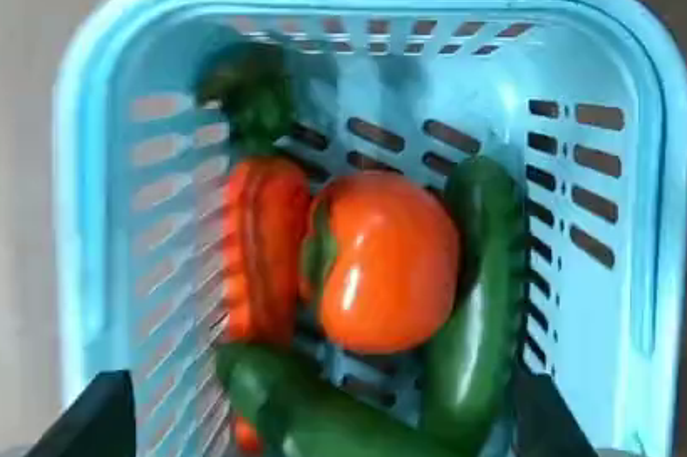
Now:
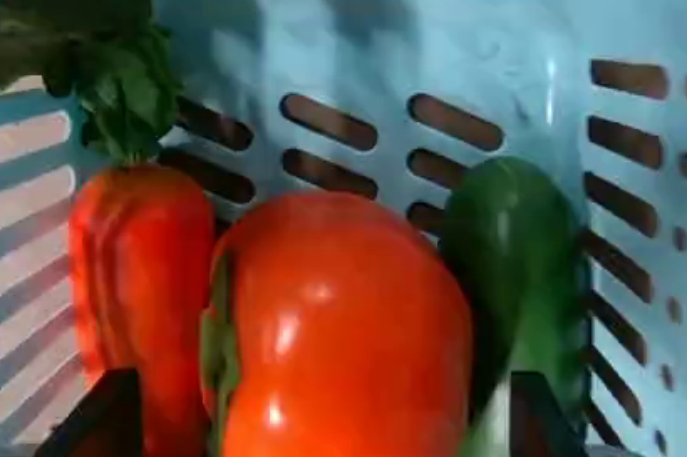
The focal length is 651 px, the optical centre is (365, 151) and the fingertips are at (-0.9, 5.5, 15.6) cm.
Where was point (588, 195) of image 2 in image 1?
[527, 177]
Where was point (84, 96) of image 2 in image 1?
[235, 115]
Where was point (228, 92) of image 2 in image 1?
[316, 116]
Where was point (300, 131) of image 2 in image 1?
[358, 140]
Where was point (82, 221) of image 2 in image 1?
[239, 184]
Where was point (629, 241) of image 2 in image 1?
[544, 197]
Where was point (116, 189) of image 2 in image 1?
[256, 168]
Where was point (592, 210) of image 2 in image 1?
[528, 185]
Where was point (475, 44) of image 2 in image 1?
[463, 90]
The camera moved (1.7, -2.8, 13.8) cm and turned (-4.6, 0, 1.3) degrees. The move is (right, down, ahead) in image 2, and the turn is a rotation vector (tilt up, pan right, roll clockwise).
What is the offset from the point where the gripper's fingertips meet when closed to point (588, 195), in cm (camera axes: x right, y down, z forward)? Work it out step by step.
Same point in image 1: (527, 177)
Lens distortion: small
Without the rotation = (527, 177) rotated by (4.6, 0, -1.3) degrees = (527, 121)
Parallax in y = 121 - 195 = -74 px
Pixels from centre = 121 - 151 = -30 px
Depth = (focal length · move down - pixels from centre · move ahead) / parallax = (651 · (-2.8) - (-30) · 13.8) / (-74) = (-1822.8 - (-414)) / (-74) = -1408.8 / (-74) = 19.0 cm
Right of the camera = (x - centre x) · depth / focal length = (588 - 365) · 19.0 / 651 = 6.5 cm
Down from the camera = (y - centre y) · depth / focal length = (195 - 151) · 19.0 / 651 = 1.3 cm
From the fingertips = (right, down, depth) - fingertips = (6.5, 1.3, 19.0) - (-0.9, 5.5, 15.6) = (7.4, -4.2, 3.4) cm
Is that point where the fingertips would close? no
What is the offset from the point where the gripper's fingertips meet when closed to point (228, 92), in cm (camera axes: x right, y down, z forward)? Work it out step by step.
Same point in image 1: (316, 116)
Lens distortion: small
Without the rotation = (316, 116) rotated by (4.6, 0, -1.3) degrees = (314, 64)
Parallax in x = 314 - 228 = 86 px
Pixels from centre = 314 - 365 = -51 px
Depth = (focal length · move right - pixels from centre · move ahead) / parallax = (651 · 1.7 - (-51) · 13.8) / 86 = (1106.7 - (-703.8)) / 86 = 1810.5 / 86 = 21.1 cm
Right of the camera = (x - centre x) · depth / focal length = (228 - 365) · 21.1 / 651 = -4.4 cm
Down from the camera = (y - centre y) · depth / focal length = (92 - 151) · 21.1 / 651 = -1.9 cm
From the fingertips = (right, down, depth) - fingertips = (-4.4, -1.9, 21.1) - (-0.9, 5.5, 15.6) = (-3.5, -7.4, 5.5) cm
Is that point where the fingertips would close? no
